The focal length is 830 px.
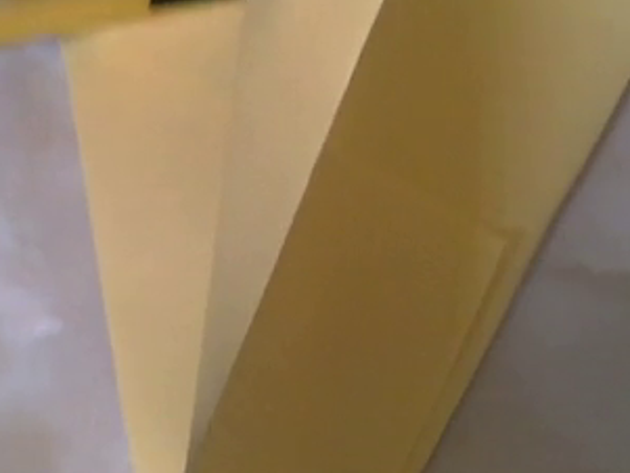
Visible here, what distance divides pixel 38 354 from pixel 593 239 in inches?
3.78

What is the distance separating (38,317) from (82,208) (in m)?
0.022

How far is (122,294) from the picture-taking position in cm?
13.8

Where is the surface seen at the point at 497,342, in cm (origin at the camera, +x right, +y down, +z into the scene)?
(2.3, 1.3, 10.9)

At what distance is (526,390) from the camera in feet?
0.353

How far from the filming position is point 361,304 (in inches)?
4.15

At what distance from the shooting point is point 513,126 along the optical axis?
107mm

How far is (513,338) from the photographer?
108 millimetres

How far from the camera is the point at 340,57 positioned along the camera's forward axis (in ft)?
0.286

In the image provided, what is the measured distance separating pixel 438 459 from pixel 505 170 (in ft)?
0.127

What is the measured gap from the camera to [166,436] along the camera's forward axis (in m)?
0.131

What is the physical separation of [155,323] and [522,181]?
0.062 m

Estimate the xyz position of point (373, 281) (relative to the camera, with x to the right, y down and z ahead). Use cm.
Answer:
(0.7, 0.6, 10.6)

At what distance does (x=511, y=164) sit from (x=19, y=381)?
0.315 ft

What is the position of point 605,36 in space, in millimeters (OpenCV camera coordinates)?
(35, -24, 104)

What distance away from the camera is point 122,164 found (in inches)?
5.44

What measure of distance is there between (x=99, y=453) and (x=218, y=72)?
2.65 inches

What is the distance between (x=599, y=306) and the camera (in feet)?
0.341
